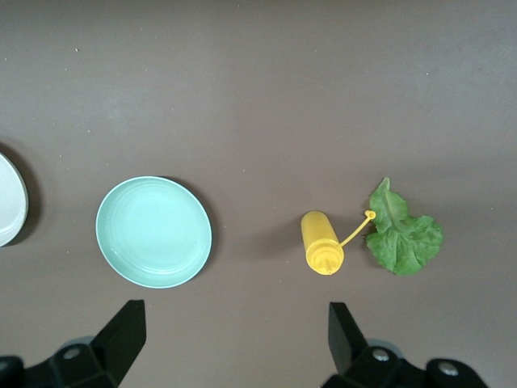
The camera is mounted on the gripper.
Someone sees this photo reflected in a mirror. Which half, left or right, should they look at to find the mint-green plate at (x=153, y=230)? Right
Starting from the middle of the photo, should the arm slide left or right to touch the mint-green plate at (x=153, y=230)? Left
